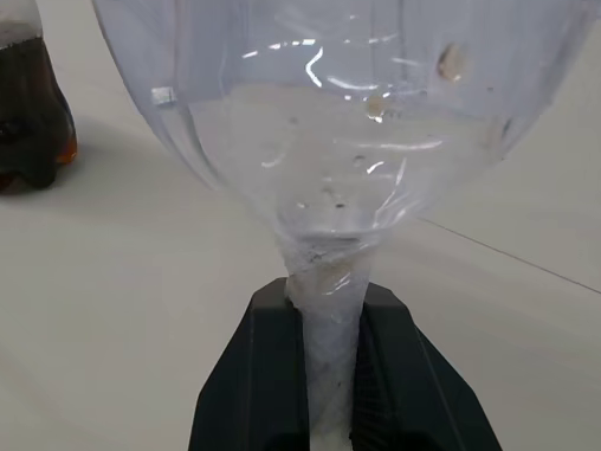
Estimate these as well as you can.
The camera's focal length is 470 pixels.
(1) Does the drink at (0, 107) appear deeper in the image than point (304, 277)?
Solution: yes
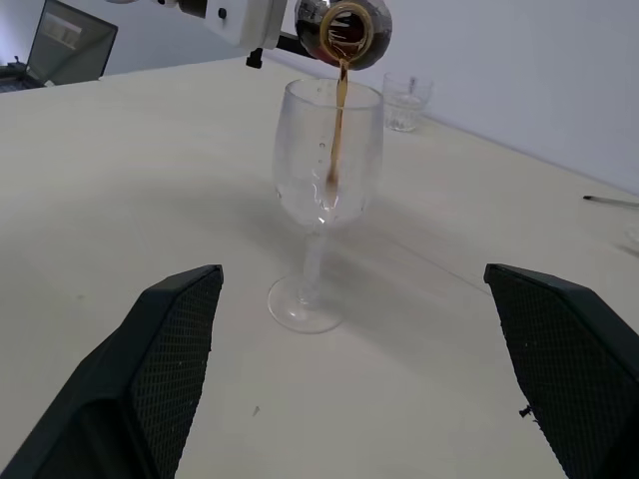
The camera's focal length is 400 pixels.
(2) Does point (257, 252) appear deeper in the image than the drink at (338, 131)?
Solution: yes
